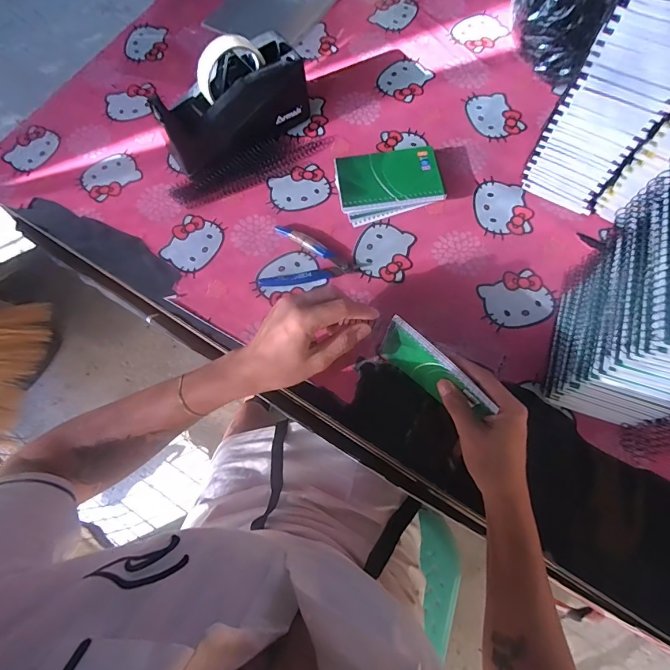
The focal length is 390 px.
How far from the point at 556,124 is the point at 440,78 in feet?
0.795

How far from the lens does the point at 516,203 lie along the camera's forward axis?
520mm

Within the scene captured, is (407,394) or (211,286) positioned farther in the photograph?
(211,286)

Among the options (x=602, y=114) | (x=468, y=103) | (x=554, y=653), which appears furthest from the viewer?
(x=468, y=103)

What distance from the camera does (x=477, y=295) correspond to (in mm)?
482

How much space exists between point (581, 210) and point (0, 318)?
1.463 m

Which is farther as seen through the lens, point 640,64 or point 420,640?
point 640,64

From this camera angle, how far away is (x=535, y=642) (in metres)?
0.333

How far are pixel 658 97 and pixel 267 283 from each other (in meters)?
0.439

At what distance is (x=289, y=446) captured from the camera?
664 millimetres

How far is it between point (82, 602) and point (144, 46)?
31.63 inches

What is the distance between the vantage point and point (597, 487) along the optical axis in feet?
1.331

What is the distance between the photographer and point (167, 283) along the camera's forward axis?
501mm

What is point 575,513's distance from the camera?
40.0 centimetres

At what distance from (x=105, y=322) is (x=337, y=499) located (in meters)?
1.166

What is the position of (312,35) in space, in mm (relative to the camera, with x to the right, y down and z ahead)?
(-38, -497, 655)

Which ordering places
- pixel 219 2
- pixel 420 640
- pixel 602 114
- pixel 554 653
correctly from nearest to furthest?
pixel 420 640
pixel 554 653
pixel 602 114
pixel 219 2

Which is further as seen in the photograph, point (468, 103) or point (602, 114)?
point (468, 103)

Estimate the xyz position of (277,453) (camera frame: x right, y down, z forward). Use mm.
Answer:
(-94, 192, 638)

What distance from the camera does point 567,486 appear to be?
41.0cm

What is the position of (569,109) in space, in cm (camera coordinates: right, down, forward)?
(25.2, -24.2, 42.4)

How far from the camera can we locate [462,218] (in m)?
0.520

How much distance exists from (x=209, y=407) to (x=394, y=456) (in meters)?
0.203
